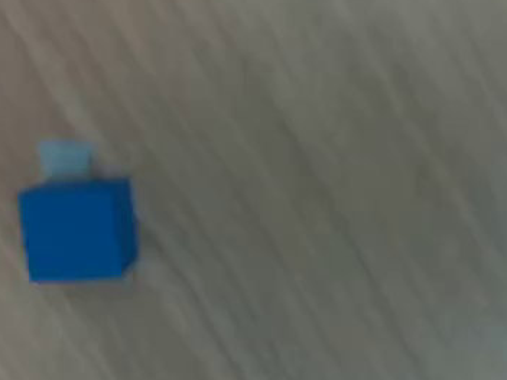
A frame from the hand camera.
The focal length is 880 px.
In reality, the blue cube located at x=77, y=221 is 3.3 cm wide.
